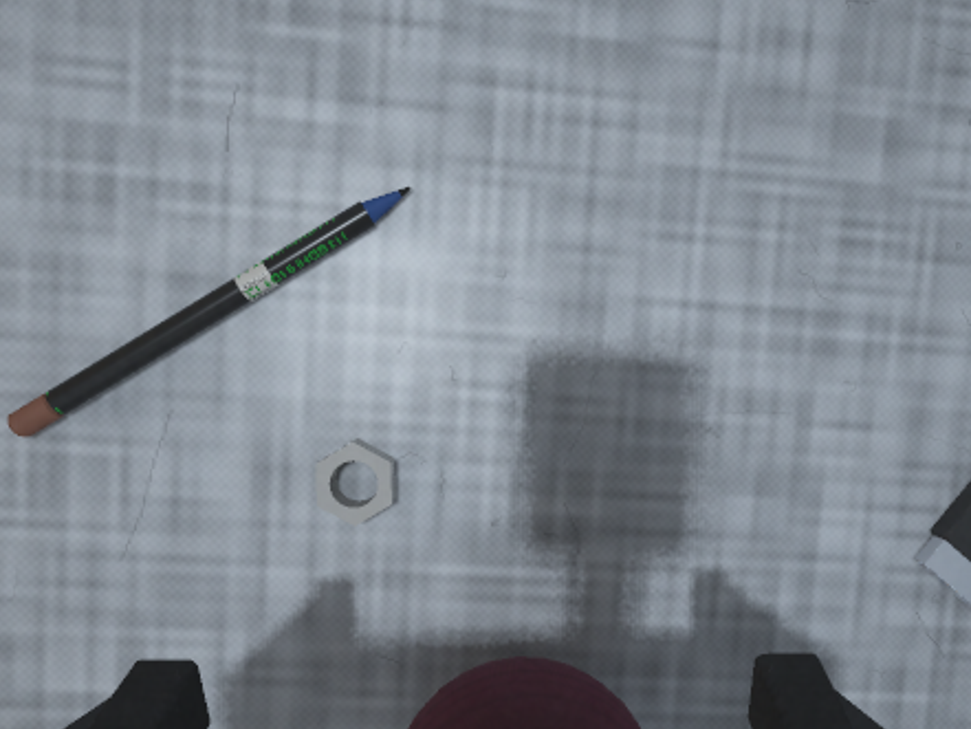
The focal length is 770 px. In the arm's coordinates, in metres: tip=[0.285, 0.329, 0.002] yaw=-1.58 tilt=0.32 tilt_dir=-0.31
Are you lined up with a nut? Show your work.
Nut: at (344, 503)
Going straight down, the gripper lands at: (471, 532)
Offset right in the picture ≈ -0.034 m
Offset up in the picture ≈ 0.011 m
Picture right, in the arm's axes = (cos(yaw), sin(yaw)) = (cos(-1.58), sin(-1.58)) = (-0.009, -1.000)
Picture up, in the arm's axes = (-sin(yaw), cos(yaw)) = (1.000, -0.009)
Move = offset right × picture right + offset up × picture up = -0.034 × (-0.009, -1.000) + 0.011 × (1.000, -0.009) = (0.011, 0.034) m
Target = tip + move = (0.285, 0.329) + (0.011, 0.034) = (0.296, 0.363) m
Length of the move = √(0.011² + 0.034²) = 0.036 m
Lined up (within 0.02 m)? 0.036 ≥ 0.02, so no
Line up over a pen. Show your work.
Pen: at (201, 313)
Going straight down, the gripper lands at: (471, 532)
Offset right in the picture ≈ -0.069 m
Offset up in the picture ≈ 0.060 m
Picture right, in the arm's axes = (cos(yaw), sin(yaw)) = (cos(-1.58), sin(-1.58)) = (-0.009, -1.000)
Picture up, in the arm's axes = (-sin(yaw), cos(yaw)) = (1.000, -0.009)
Move = offset right × picture right + offset up × picture up = -0.069 × (-0.009, -1.000) + 0.060 × (1.000, -0.009) = (0.061, 0.068) m
Target = tip + move = (0.285, 0.329) + (0.061, 0.068) = (0.346, 0.397) m
Length of the move = √(0.061² + 0.068²) = 0.091 m
Lined up already (within 0.02 m)? 0.091 ≥ 0.02, so no
